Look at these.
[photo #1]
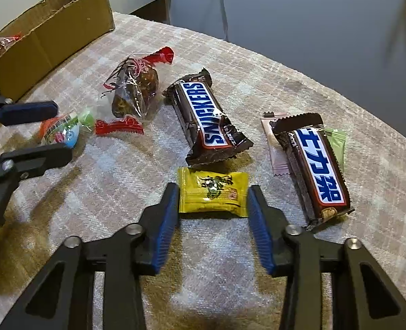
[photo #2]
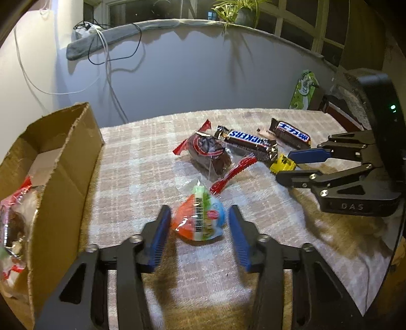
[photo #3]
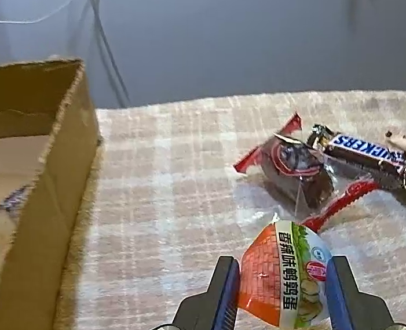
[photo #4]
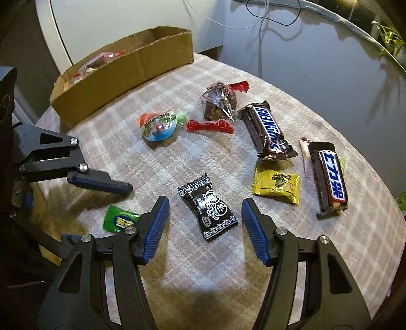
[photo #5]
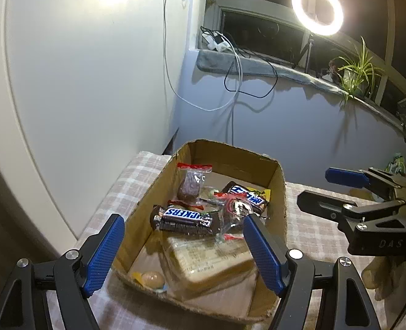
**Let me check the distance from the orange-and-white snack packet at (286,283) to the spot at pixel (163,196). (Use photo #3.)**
12.6 cm

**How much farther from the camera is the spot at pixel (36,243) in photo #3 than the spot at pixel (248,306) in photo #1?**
4.7 cm

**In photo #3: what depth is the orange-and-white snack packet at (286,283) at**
11.2 cm

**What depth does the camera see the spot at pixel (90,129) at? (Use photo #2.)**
14.6 cm

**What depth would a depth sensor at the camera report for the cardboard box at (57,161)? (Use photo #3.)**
17.6 cm

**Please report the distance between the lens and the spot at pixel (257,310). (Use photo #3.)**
10.9 cm

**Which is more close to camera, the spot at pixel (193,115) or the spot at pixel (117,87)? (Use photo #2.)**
the spot at pixel (193,115)

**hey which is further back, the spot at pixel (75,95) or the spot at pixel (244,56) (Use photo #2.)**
the spot at pixel (244,56)

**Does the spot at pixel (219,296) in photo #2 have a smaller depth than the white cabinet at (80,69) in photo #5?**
yes

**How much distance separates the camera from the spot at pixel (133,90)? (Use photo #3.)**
72.0 cm

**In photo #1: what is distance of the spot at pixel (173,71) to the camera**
17.5 cm

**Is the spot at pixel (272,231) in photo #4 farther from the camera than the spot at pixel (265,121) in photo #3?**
no

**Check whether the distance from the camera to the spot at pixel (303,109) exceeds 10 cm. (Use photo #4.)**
yes

